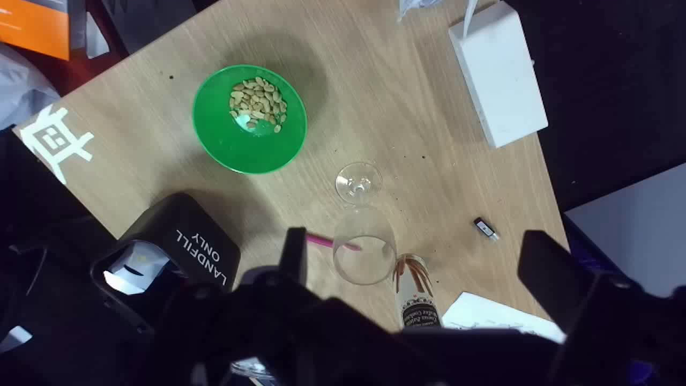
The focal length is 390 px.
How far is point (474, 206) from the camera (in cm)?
67.2
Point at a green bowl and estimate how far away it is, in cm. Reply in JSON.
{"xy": [255, 150], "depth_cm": 59.4}
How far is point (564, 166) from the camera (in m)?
1.476
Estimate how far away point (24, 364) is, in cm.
185.0
